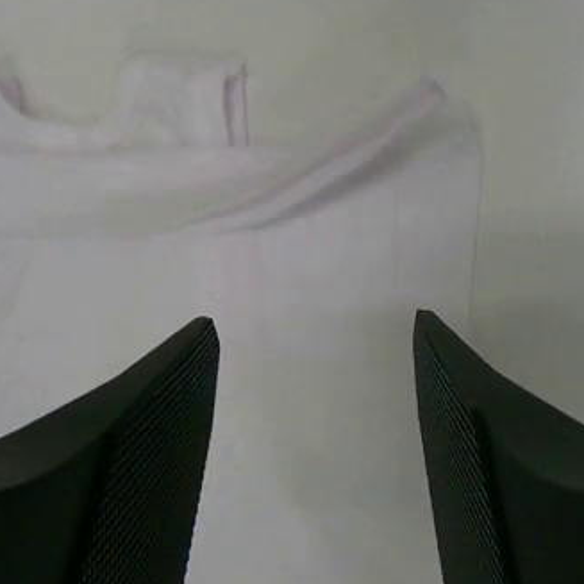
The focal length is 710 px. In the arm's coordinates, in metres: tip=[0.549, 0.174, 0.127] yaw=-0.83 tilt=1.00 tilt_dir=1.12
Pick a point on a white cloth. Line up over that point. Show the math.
White cloth: pixel (45, 268)
Spot straight below the gripper: (469, 300)
Offset right in the image ≈ -0.209 m
Offset up in the image ≈ 0.012 m
Image right, in the arm's axes = (cos(yaw), sin(yaw)) = (cos(-0.83), sin(-0.83)) = (0.675, -0.738)
Image up, in the arm's axes = (-sin(yaw), cos(yaw)) = (0.738, 0.675)
Move = offset right · image right + offset up · image up = -0.209 · (0.675, -0.738) + 0.012 · (0.738, 0.675) = (-0.132, 0.162) m
Goal = tip + move = (0.549, 0.174) + (-0.132, 0.162) = (0.417, 0.336) m
Distance to move = √((-0.132)² + 0.162²) = 0.209 m
Lined up to begin with (within 0.02 m)? 0.209 ≥ 0.02, so no
